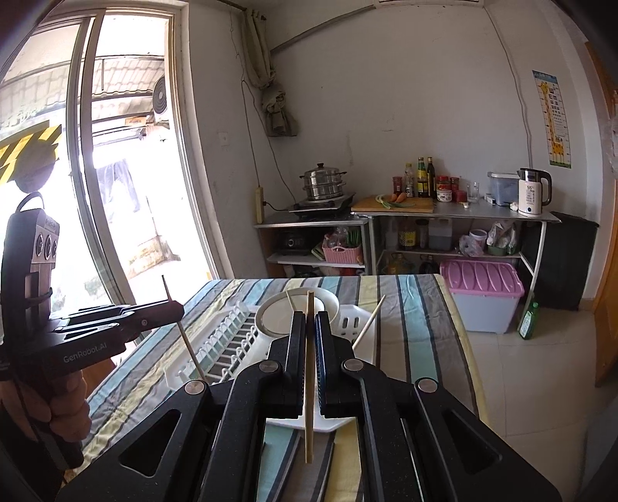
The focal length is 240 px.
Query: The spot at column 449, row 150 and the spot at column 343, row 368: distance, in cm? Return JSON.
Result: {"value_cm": 160.2}
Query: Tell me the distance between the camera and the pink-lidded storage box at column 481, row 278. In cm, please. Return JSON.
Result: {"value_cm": 109.6}
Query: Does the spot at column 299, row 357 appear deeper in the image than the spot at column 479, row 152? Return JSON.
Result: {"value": false}
